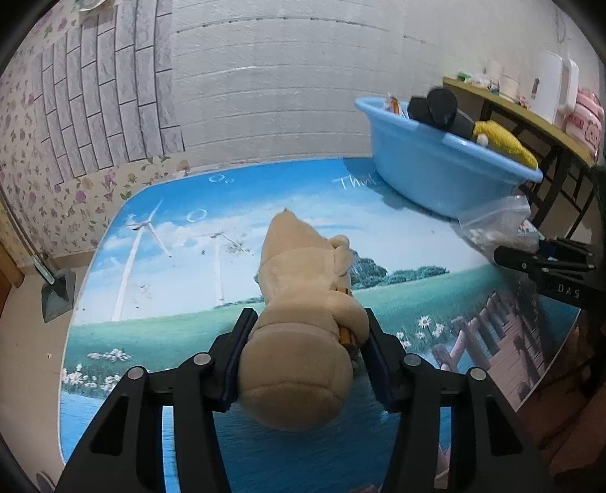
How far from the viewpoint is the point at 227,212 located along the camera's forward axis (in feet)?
0.723

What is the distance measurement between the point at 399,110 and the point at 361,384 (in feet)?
0.817

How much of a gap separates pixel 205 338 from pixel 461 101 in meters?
1.053

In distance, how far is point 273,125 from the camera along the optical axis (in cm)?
65.6

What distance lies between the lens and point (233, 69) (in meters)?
0.503

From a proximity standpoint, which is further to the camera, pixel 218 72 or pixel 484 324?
pixel 218 72

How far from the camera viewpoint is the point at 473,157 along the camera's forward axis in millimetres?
145

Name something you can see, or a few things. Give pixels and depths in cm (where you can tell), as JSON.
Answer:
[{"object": "round table", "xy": [169, 303], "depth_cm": 14.3}, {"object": "bag", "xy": [495, 222], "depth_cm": 17.4}, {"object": "dustpan", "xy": [54, 291]}, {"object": "basin", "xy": [430, 165], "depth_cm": 18.4}, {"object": "beige plush toy", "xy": [303, 303], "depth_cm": 8.8}]

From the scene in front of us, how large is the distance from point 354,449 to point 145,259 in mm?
206

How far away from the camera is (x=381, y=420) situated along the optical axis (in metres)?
0.092

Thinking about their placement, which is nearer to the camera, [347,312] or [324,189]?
[347,312]

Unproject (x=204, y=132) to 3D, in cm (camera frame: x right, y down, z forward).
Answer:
(-30.4, -35.4, 62.1)

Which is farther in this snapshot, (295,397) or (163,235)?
(163,235)

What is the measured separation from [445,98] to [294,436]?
0.730 ft

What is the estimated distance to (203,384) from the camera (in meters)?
0.062

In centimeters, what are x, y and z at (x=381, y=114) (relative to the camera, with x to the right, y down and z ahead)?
(7.0, -12.0, 18.1)

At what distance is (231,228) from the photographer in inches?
7.96

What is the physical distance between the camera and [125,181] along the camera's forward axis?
2.127ft
